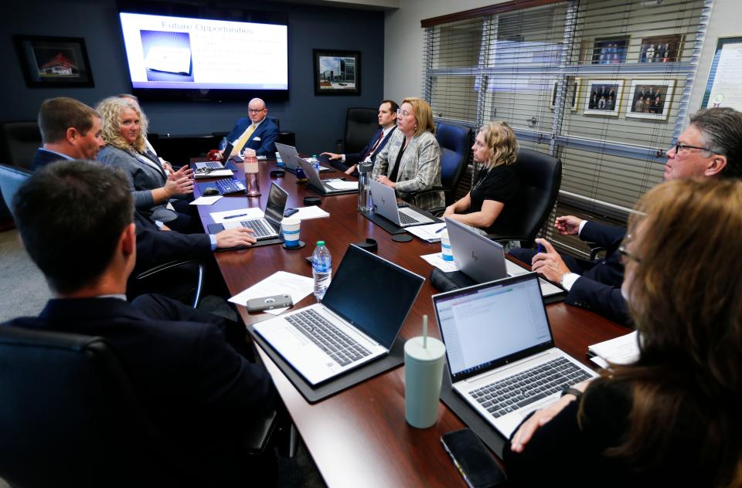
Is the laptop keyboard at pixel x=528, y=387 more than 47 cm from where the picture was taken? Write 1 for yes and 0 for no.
1
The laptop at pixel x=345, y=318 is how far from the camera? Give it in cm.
It's 121.7 cm away.
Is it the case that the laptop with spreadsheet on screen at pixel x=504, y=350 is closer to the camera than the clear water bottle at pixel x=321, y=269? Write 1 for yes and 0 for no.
1
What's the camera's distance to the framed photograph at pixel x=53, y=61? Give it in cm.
I'd estimate 375.4 cm.
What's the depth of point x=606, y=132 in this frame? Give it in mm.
Estimated at 2655 mm.
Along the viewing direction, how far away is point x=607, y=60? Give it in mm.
I'd say 2576 mm.
